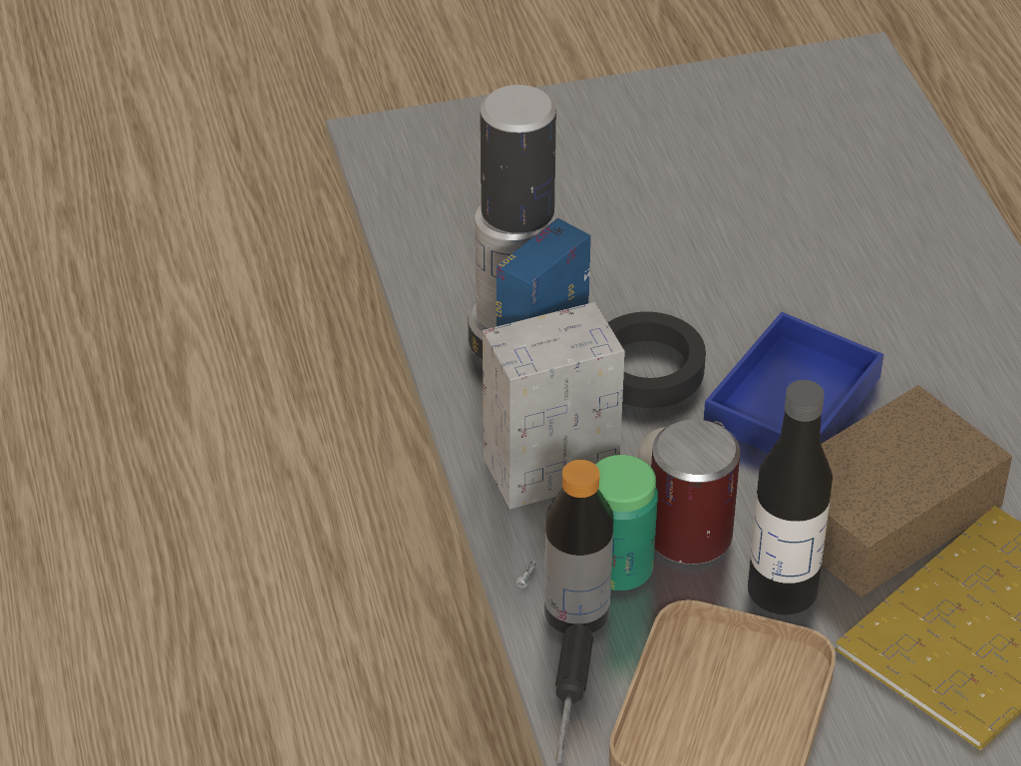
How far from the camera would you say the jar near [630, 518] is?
Close to 6.7 feet.
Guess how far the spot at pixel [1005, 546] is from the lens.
About 7.0 feet.
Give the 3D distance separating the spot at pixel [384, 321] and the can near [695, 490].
About 4.5 feet.
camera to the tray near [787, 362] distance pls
7.6 feet, roughly.
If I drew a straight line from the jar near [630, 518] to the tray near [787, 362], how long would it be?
Looks like 1.1 feet.
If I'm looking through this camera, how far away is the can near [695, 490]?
Roughly 6.7 feet from the viewpoint.
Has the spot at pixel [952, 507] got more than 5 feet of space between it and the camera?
Yes.
